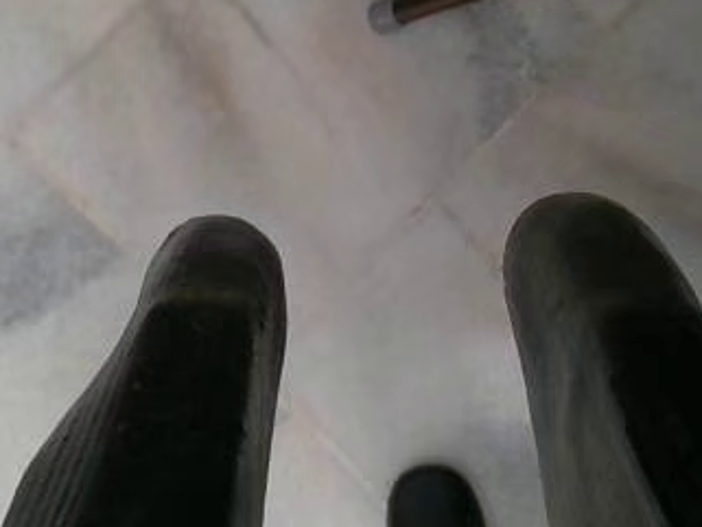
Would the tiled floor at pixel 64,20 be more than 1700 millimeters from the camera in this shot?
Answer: no
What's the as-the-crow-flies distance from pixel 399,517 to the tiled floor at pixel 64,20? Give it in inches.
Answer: Looks like 18.5 inches.
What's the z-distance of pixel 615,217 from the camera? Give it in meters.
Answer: Looks like 0.108 meters.
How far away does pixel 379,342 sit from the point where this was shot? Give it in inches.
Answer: I'd estimate 26.9 inches.
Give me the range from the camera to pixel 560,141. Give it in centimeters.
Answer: Somewhere near 69.3 centimeters.
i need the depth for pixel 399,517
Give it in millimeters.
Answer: Roughly 656 millimeters from the viewpoint.
